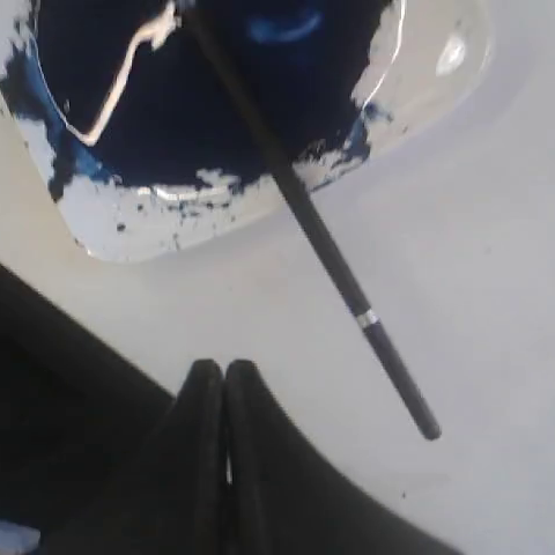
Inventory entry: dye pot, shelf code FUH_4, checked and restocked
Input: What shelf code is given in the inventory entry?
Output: FUH_4
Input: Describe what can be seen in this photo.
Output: A white dish holding dark blue liquid, with blue splashes around its inside, sits on a pale surface. A thin black stick with a silvery band rests across the rim, with one end in the dish. Two dark gripper fingers point up from the bottom edge.
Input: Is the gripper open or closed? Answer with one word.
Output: Closed
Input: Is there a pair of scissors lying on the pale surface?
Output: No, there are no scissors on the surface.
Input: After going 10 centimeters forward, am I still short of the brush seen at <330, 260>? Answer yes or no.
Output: Yes
